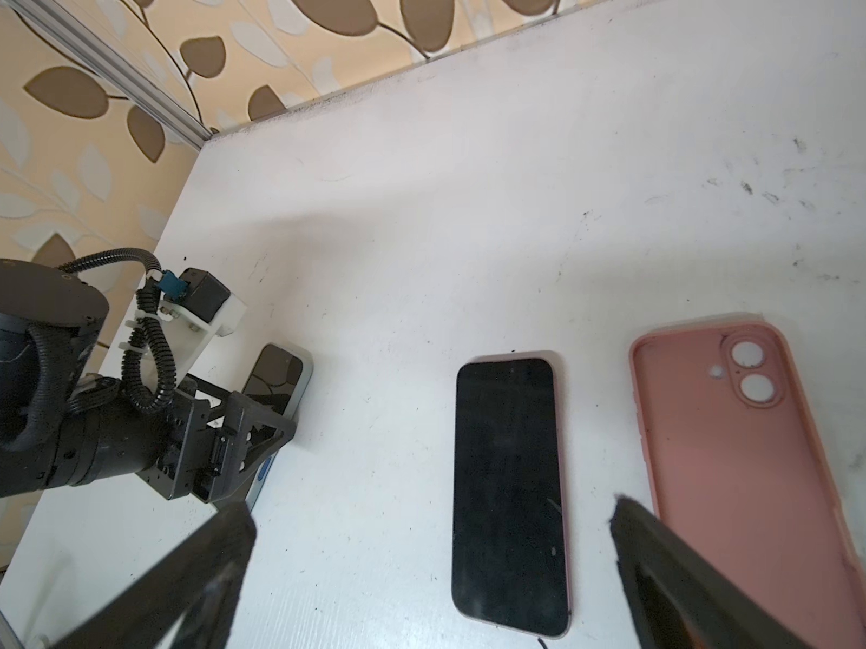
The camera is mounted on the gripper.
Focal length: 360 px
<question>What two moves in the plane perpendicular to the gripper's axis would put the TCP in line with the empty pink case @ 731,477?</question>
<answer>right 15.6 centimetres; down 6.5 centimetres</answer>
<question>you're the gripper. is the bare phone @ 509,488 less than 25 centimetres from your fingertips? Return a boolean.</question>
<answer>true</answer>
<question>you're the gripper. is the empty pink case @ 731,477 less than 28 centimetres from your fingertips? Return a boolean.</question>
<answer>true</answer>
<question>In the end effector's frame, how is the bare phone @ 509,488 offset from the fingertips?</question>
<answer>right 5.2 centimetres; down 10.7 centimetres; forward 10.0 centimetres</answer>
